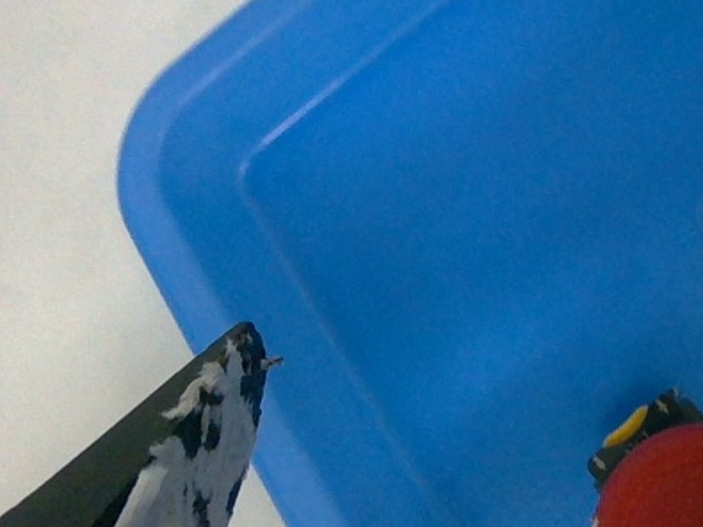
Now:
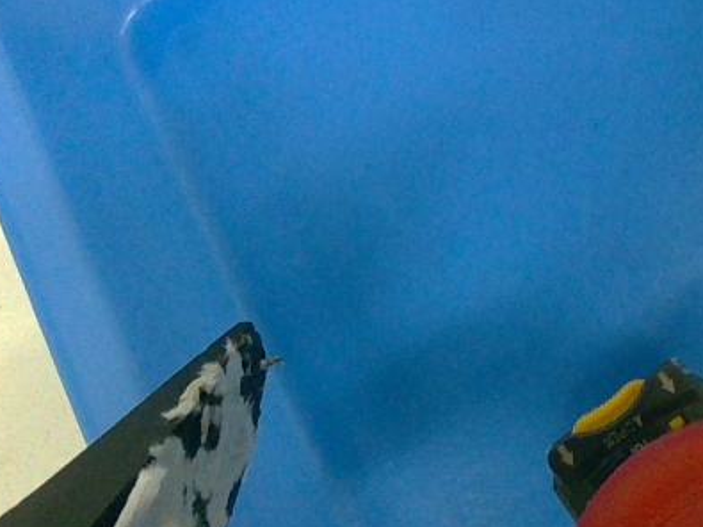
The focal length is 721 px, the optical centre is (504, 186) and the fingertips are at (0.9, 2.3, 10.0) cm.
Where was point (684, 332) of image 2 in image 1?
[684, 366]
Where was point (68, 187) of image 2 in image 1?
[219, 295]
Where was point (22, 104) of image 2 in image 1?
[183, 242]
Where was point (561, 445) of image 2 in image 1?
[595, 456]
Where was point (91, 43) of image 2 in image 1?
[221, 193]
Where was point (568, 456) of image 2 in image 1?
[601, 463]
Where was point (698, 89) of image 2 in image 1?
[676, 178]
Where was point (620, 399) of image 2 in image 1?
[633, 420]
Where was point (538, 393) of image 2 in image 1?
[579, 421]
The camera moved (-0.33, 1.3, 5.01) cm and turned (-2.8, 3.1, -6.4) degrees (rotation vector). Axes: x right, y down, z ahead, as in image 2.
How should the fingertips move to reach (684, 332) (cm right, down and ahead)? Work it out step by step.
Same point in image 1: (684, 366)
Lens distortion: small
Corrected for the turn = (684, 366) rotated by (2.8, -3.1, 6.4) degrees = (623, 344)
Shift in x = 623 - 684 = -61 px
Pixels from centre = 623 - 504 = 119 px
Depth = (focal length · move right - pixels from centre · move ahead) / shift = (721 · (-0.33) - 119 · 5.01) / (-61) = (-237.93 - 596.19) / (-61) = -834.12 / (-61) = 13.7 cm
Right of the camera = (x - centre x) · depth / focal length = (684 - 504) · 13.7 / 721 = 3.4 cm
Down from the camera = (y - centre y) · depth / focal length = (332 - 186) · 13.7 / 721 = 2.8 cm
From the fingertips = (right, down, depth) - fingertips = (3.4, 2.8, 13.7) - (0.9, 2.3, 10.0) = (2.5, 0.5, 3.7) cm
Between the fingers? no
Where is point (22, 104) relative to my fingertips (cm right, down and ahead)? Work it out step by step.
Same point in image 1: (183, 242)
Lens distortion: small
Corrected for the turn = (183, 242) rotated by (2.8, -3.1, 6.4) degrees = (133, 169)
Shift in x = 133 - 22 = 111 px
Pixels from centre = 133 - 504 = -371 px
Depth = (focal length · move right - pixels from centre · move ahead) / shift = (721 · (-0.33) - (-371) · 5.01) / 111 = (-237.93 - (-1858.71)) / 111 = 1620.78 / 111 = 14.6 cm
Right of the camera = (x - centre x) · depth / focal length = (22 - 504) · 14.6 / 721 = -9.8 cm
Down from the camera = (y - centre y) · depth / focal length = (104 - 186) · 14.6 / 721 = -1.7 cm
From the fingertips = (right, down, depth) - fingertips = (-9.8, -1.7, 14.6) - (0.9, 2.3, 10.0) = (-10.7, -4.0, 4.6) cm
Between the fingers? no
